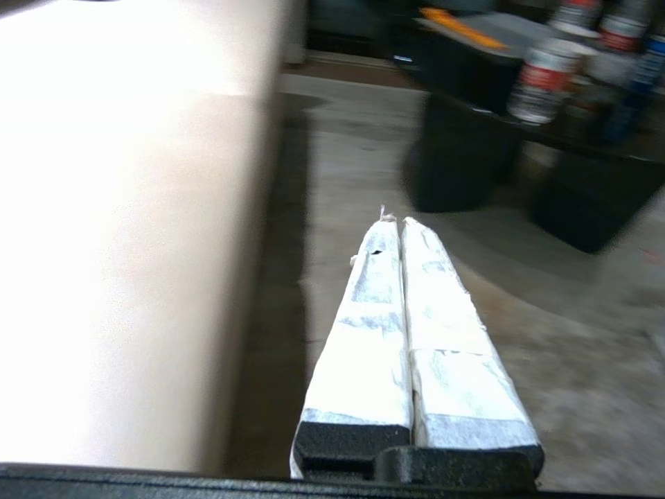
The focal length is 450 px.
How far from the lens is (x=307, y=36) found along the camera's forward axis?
2203 millimetres

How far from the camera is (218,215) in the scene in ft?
1.637

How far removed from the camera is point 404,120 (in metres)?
1.718

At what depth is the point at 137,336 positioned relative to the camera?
0.364 metres

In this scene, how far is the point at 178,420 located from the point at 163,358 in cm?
5.5

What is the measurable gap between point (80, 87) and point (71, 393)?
0.547 m

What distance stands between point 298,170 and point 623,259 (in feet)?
3.210

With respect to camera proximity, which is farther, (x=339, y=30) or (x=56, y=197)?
(x=339, y=30)

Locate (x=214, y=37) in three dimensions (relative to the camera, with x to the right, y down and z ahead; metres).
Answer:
(-0.240, -0.431, 0.932)

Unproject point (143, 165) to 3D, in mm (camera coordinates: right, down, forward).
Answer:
(-227, -101, 554)

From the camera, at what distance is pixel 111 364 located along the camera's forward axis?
0.343m

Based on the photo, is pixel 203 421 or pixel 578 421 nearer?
pixel 203 421

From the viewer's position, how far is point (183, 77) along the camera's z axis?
78.1 centimetres

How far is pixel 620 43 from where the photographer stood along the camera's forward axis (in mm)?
1063

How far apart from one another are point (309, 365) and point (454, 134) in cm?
67.2

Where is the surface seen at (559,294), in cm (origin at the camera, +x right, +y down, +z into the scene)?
(56.8, 11.3, 109.1)

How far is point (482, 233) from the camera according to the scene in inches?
48.93

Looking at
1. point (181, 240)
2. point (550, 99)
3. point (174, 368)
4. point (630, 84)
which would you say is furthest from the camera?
point (630, 84)

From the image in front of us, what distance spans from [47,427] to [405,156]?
1.358 m

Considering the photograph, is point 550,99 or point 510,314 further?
point 510,314

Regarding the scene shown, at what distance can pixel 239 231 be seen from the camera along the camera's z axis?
489 mm

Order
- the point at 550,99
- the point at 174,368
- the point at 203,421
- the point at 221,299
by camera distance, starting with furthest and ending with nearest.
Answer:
the point at 550,99 > the point at 221,299 > the point at 174,368 > the point at 203,421

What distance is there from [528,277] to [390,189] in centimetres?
47.7
